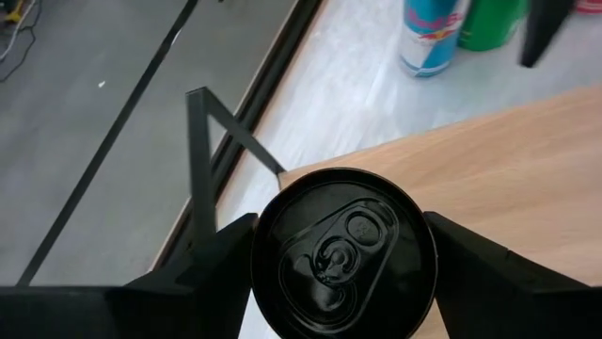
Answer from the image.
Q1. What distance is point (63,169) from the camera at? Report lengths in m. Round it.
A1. Approximately 1.65 metres.

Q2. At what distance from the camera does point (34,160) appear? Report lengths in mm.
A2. Maybe 1726 millimetres.

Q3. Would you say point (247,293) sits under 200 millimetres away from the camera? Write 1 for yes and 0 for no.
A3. 1

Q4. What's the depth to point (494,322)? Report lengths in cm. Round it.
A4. 6 centimetres from the camera.

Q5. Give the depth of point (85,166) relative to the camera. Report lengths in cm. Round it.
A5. I'd estimate 162 centimetres.

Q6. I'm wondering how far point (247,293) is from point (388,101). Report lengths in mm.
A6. The distance is about 273 millimetres.

